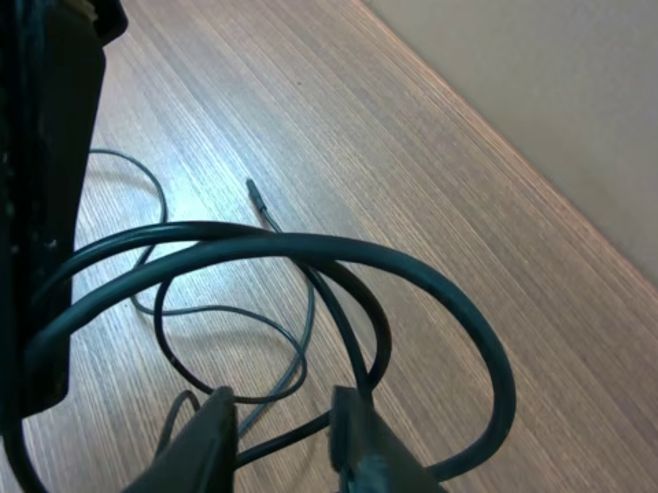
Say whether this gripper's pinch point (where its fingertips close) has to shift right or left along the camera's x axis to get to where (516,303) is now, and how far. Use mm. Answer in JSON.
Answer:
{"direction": "right", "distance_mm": 147}

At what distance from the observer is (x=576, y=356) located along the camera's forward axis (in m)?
0.328

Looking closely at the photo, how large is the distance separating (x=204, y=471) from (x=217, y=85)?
16.58 inches

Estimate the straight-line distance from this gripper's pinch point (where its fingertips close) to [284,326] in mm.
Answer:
218

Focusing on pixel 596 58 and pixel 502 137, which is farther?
pixel 502 137

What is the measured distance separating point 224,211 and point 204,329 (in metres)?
0.100

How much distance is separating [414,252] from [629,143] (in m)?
0.175

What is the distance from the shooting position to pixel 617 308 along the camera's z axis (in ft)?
1.155

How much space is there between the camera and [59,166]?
0.082 meters

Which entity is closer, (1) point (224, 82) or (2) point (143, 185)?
(2) point (143, 185)

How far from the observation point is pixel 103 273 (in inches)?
12.25

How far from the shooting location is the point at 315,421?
0.280 meters

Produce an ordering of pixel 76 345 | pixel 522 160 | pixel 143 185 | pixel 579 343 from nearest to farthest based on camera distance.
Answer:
pixel 76 345
pixel 579 343
pixel 143 185
pixel 522 160

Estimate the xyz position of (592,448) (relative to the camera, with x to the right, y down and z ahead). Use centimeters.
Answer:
(16.7, 12.9, 29.6)

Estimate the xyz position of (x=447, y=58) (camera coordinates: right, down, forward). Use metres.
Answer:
(0.118, -0.190, 0.458)

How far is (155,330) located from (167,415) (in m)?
0.057

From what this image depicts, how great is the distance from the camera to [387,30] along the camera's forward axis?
0.500 meters

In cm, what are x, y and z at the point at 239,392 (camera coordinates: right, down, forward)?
(-5.9, 9.4, 28.3)

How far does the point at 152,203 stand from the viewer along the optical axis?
348 mm

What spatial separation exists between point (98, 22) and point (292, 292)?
23.1 cm

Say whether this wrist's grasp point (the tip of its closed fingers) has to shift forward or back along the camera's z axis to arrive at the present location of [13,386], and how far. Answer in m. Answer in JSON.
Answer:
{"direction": "back", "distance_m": 0.024}

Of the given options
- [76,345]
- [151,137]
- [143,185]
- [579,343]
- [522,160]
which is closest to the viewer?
[76,345]

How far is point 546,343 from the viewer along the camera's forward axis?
0.330 m

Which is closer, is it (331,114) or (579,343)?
(579,343)

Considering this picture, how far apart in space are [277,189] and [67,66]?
286 mm

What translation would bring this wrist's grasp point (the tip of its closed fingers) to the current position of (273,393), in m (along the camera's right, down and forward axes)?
(-0.028, 0.061, 0.191)

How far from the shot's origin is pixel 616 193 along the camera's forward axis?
0.370 metres
